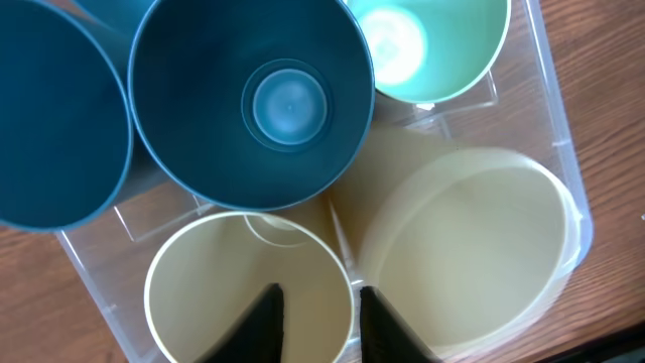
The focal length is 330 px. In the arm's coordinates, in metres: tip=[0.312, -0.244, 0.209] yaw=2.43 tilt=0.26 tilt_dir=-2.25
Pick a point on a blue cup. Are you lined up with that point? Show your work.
Blue cup: at (278, 104)
Spot straight below the gripper: (322, 239)
Error right in the image ≈ -0.037 m
Error up in the image ≈ 0.063 m
Image right, in the arm's axes = (cos(yaw), sin(yaw)) = (cos(2.43), sin(2.43)) = (-0.757, 0.653)
Image up, in the arm's axes = (-sin(yaw), cos(yaw)) = (-0.653, -0.757)
Move = error right × image right + error up × image up = -0.037 × (-0.757, 0.653) + 0.063 × (-0.653, -0.757) = (-0.013, -0.072) m
Goal = tip + move = (0.312, -0.244) + (-0.013, -0.072) = (0.299, -0.316) m
Distance to move = √((-0.013)² + (-0.072)²) = 0.073 m
Lined up (within 0.02 m)? 0.073 ≥ 0.02, so no
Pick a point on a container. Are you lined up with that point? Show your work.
Container: at (507, 115)
Spot straight below the gripper: (322, 239)
Error right in the image ≈ 0.163 m
Error up in the image ≈ 0.057 m
Image right, in the arm's axes = (cos(yaw), sin(yaw)) = (cos(2.43), sin(2.43)) = (-0.757, 0.653)
Image up, in the arm's axes = (-sin(yaw), cos(yaw)) = (-0.653, -0.757)
Move = error right × image right + error up × image up = 0.163 × (-0.757, 0.653) + 0.057 × (-0.653, -0.757) = (-0.161, 0.063) m
Goal = tip + move = (0.312, -0.244) + (-0.161, 0.063) = (0.151, -0.181) m
Distance to move = √((-0.161)² + 0.063²) = 0.173 m
Lined up (within 0.02 m)? 0.173 ≥ 0.02, so no
